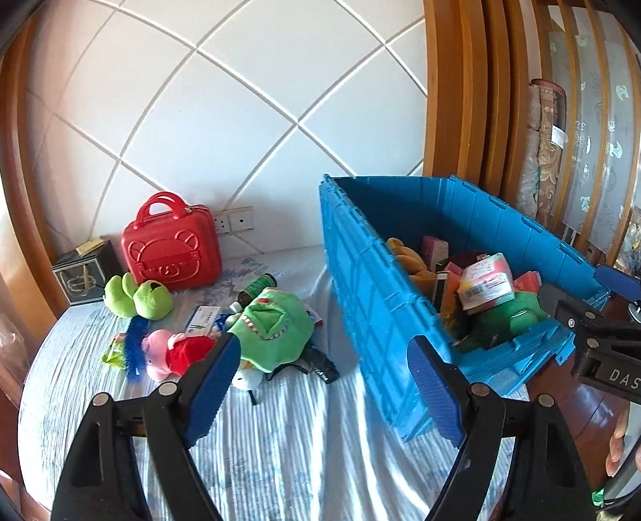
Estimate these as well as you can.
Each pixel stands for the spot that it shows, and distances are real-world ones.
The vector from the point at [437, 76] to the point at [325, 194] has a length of 540 mm.
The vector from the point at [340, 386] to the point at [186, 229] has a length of 519 mm.
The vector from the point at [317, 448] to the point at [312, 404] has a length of 88 mm.
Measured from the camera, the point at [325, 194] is 540 mm away.
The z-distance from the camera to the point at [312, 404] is 409 mm.
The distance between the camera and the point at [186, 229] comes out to 592 mm.
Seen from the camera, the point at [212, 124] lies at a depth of 616 mm.
